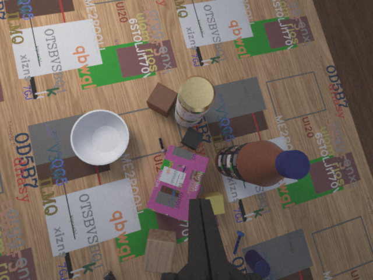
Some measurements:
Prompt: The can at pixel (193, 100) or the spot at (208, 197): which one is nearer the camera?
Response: can at pixel (193, 100)

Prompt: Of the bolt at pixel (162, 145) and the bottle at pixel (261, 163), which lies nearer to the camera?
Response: bottle

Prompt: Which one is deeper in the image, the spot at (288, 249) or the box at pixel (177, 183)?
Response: spot at (288, 249)

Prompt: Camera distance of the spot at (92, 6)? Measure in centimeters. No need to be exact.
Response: 38

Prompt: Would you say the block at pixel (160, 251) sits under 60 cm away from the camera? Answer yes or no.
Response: yes

